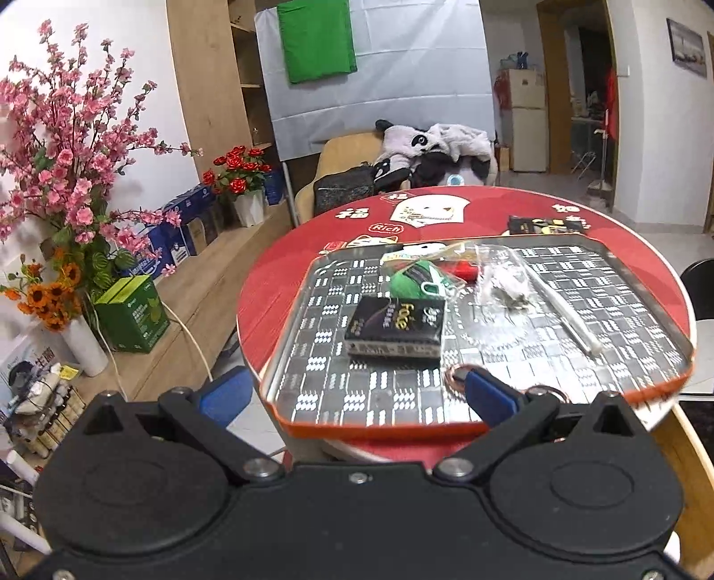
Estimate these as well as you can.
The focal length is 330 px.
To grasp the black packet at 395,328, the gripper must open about 6.3cm.
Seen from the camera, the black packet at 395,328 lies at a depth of 21.5cm.
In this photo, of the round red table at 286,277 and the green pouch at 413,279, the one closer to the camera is the green pouch.
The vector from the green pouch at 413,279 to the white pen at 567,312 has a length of 12.6cm.
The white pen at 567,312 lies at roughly 21.7cm from the camera.
